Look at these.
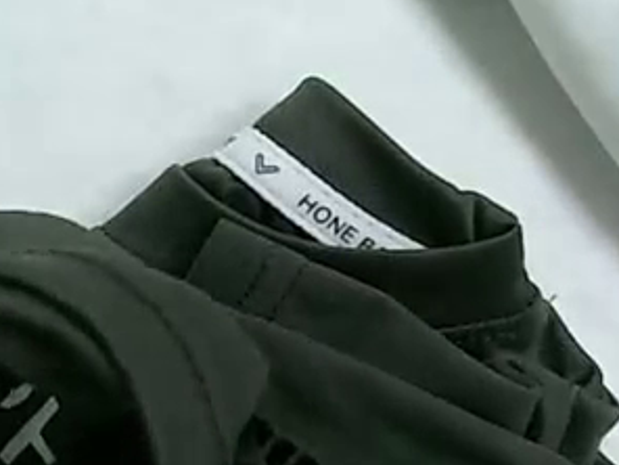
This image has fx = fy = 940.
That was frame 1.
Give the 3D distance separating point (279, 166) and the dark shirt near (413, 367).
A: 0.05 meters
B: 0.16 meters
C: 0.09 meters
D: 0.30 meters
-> A
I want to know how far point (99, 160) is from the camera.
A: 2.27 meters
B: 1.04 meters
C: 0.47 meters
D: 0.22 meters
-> D
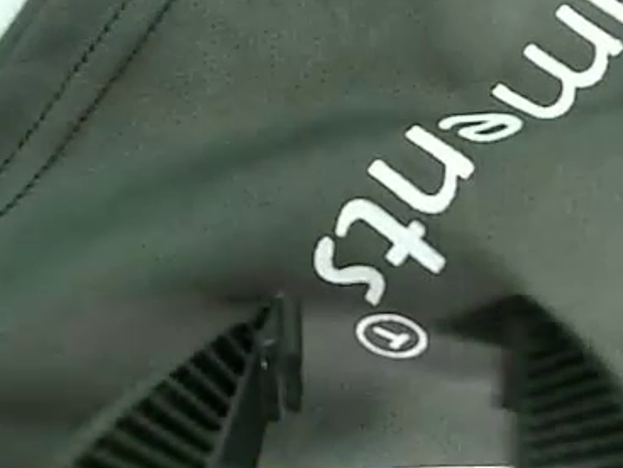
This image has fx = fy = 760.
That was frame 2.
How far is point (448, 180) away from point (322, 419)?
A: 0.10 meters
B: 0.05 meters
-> B
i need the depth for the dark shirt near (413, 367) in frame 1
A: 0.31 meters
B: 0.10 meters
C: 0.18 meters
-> C
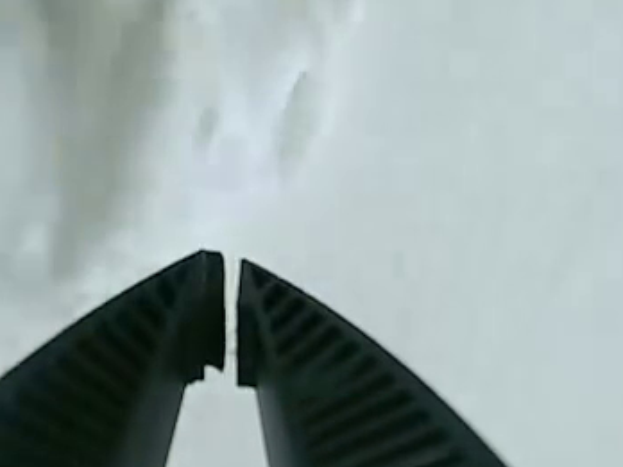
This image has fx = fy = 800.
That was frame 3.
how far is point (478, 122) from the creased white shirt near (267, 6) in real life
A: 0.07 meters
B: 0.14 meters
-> A
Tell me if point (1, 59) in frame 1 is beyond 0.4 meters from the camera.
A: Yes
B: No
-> B
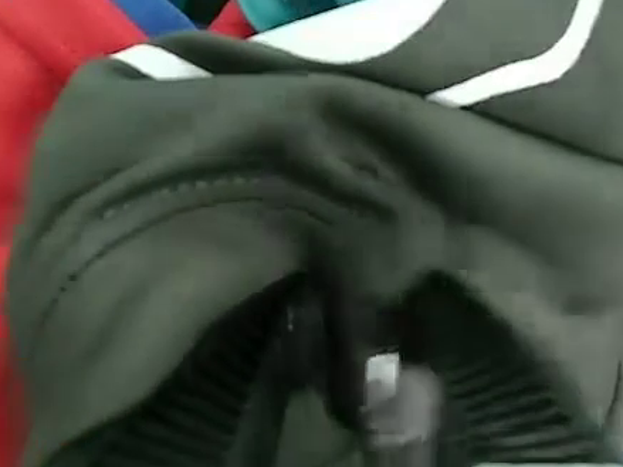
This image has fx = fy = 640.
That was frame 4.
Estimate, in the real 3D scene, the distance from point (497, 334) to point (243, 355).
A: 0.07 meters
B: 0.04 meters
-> B
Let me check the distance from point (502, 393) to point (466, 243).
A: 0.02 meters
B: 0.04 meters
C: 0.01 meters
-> B
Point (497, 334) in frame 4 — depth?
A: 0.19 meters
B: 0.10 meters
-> B
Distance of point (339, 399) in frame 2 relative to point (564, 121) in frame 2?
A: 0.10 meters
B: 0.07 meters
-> B
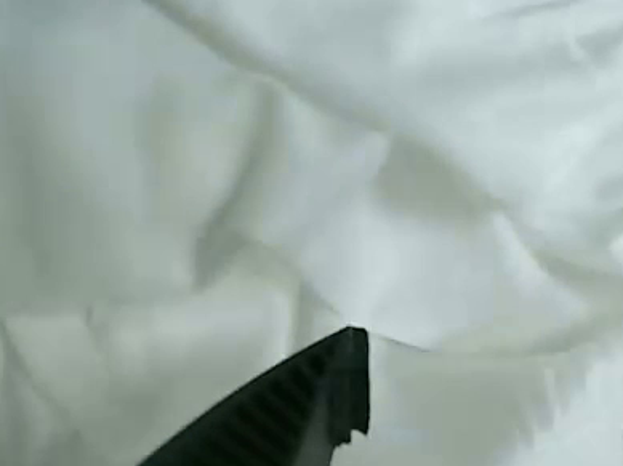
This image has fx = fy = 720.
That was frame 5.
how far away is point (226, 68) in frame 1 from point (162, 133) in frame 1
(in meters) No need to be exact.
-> 0.02 meters.
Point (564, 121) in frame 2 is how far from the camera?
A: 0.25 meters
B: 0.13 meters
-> B
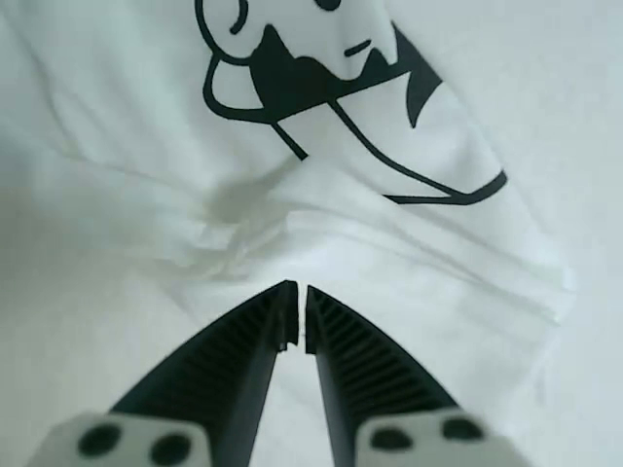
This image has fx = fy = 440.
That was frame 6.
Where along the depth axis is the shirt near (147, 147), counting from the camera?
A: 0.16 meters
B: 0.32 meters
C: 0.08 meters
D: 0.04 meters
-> A
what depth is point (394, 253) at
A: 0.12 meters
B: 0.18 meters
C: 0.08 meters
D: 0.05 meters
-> B
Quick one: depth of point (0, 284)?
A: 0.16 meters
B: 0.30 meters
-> A
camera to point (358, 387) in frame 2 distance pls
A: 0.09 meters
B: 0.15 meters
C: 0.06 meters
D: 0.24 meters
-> B
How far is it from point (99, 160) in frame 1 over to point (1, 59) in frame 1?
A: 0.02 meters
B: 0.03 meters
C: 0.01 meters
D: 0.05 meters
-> B
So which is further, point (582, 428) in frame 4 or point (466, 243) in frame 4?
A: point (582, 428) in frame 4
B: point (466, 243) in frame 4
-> B
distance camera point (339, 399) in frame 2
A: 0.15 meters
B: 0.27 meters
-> A
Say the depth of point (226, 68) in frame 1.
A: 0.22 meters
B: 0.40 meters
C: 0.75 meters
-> A
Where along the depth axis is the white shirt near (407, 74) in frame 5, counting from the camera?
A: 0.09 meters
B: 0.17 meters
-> B
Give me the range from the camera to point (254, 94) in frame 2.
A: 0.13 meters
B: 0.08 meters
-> A
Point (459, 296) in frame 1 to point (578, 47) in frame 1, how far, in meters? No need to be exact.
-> 0.06 meters.
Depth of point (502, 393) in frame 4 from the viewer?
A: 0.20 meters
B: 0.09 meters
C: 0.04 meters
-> B
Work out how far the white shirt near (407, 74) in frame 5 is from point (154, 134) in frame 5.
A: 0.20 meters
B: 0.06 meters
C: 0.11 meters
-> B
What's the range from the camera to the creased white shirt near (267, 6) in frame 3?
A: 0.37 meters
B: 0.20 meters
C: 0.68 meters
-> B
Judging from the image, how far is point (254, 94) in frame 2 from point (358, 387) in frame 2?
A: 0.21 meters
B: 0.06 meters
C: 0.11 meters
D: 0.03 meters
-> B
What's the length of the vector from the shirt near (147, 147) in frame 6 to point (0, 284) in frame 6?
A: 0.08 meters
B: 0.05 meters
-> A
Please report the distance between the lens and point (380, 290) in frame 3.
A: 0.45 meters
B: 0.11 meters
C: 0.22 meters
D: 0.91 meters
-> C
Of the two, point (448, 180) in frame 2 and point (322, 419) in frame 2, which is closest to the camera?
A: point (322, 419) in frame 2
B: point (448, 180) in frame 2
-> B
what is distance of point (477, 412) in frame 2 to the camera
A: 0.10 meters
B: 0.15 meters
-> B
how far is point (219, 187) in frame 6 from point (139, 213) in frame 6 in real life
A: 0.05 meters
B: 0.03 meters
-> B
